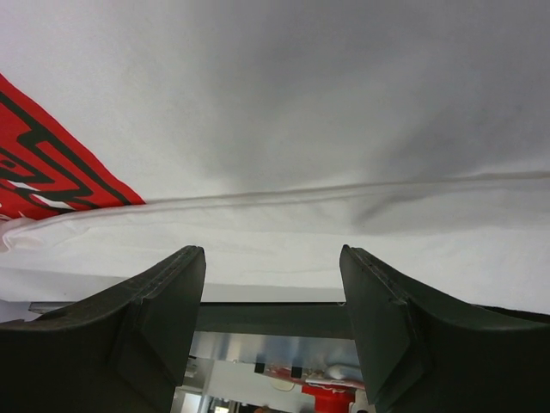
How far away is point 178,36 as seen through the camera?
9.7cm

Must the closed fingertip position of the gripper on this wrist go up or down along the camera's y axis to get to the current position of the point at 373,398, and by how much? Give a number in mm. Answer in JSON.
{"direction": "down", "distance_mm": 41}

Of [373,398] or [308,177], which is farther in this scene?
[308,177]

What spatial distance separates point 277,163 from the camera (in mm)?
142

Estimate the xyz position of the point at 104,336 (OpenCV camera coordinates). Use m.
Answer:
(-0.032, 0.025, 0.063)

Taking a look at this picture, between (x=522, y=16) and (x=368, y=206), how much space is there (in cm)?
9.2

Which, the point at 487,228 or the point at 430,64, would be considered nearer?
the point at 430,64

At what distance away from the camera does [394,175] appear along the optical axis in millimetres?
135

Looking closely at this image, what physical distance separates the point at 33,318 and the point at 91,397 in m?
0.900

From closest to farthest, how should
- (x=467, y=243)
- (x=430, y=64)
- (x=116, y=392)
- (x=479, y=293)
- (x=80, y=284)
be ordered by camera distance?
(x=116, y=392)
(x=430, y=64)
(x=467, y=243)
(x=479, y=293)
(x=80, y=284)

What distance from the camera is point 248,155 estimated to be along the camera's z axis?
5.52 inches

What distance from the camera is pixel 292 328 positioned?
1.418 feet

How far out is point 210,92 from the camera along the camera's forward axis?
11.4 cm

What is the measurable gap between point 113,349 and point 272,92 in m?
0.084

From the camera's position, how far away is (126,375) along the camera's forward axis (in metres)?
0.072

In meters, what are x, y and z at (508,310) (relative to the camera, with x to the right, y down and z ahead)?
(0.174, 0.078, 0.248)

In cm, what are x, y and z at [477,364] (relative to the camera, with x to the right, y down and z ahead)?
(3.2, 2.5, 5.2)

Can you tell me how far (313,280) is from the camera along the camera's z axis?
0.259 metres

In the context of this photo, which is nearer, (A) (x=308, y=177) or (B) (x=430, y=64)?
(B) (x=430, y=64)

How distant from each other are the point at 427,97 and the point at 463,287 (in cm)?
17.0

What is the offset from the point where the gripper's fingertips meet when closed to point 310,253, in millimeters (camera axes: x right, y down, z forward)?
(27, 12, 65)

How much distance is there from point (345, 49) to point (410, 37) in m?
0.017

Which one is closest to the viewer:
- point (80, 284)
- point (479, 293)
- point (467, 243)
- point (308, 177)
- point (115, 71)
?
point (115, 71)

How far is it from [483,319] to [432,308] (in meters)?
0.011

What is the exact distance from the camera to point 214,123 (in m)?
0.127

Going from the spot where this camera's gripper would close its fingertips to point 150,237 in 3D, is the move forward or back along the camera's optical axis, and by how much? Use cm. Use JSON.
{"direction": "forward", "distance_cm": 8.5}

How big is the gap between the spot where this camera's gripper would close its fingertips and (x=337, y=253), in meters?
0.072
